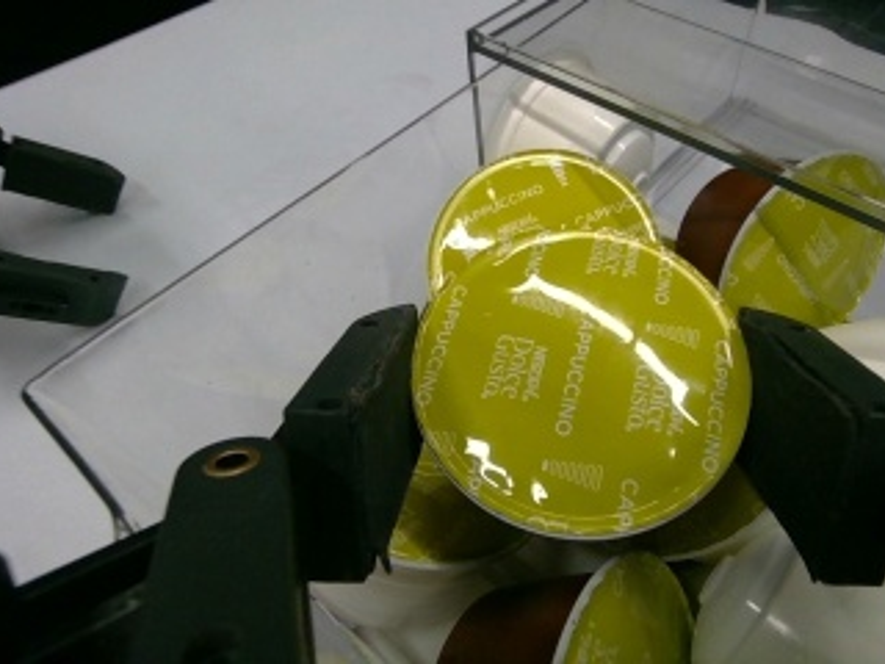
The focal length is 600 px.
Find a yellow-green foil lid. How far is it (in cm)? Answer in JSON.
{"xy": [571, 374], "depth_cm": 8.0}
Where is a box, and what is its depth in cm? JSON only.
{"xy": [775, 114], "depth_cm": 15.1}
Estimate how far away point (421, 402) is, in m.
0.080
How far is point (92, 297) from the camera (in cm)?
21.8
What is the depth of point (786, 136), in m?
0.146
